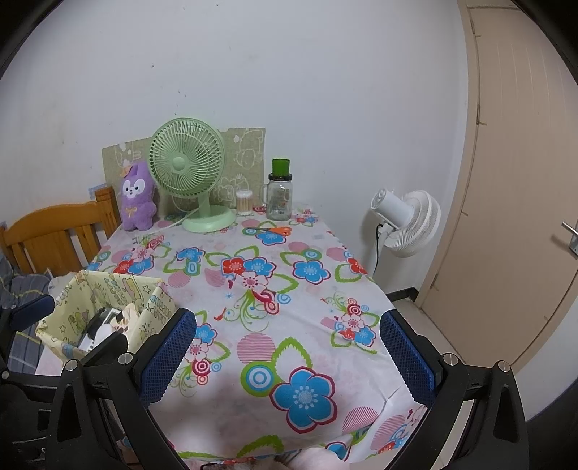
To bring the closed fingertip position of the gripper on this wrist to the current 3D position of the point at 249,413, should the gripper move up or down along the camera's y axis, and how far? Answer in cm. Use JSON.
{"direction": "down", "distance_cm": 16.6}

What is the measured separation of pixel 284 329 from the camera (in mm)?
337

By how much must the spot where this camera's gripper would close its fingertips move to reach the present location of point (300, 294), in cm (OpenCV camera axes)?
(2.4, 5.1, 27.9)

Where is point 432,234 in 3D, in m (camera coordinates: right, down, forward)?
(0.513, -0.047, 0.665)

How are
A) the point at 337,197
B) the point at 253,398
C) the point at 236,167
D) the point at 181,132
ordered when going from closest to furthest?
the point at 253,398, the point at 181,132, the point at 236,167, the point at 337,197

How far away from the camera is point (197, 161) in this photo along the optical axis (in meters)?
0.468

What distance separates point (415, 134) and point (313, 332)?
0.940 metres

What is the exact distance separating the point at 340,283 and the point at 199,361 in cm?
30.4

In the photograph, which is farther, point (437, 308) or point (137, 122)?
point (437, 308)

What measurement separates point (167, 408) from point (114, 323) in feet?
0.510

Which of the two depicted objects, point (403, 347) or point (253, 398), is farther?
point (253, 398)

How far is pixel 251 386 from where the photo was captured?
0.817ft

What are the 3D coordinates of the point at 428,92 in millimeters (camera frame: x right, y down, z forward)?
(644, -709, 671)

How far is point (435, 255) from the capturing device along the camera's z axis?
3.790 feet

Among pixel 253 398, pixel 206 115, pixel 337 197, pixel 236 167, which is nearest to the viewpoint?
pixel 253 398

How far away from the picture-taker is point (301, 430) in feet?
0.647

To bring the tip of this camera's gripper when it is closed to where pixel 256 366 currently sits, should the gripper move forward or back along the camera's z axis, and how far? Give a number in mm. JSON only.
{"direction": "forward", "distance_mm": 147}

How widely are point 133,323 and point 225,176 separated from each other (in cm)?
58.2

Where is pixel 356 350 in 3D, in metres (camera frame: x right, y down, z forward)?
(0.105, 0.156, 0.300)

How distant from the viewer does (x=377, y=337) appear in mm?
321

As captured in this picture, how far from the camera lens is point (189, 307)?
0.362m

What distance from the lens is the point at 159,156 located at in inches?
17.93

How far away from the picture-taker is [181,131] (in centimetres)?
43.3

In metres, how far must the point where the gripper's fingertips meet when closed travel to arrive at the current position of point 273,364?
0.199

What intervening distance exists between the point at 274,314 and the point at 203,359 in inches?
5.55

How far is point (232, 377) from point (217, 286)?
0.642 feet

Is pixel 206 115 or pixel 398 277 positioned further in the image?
pixel 398 277
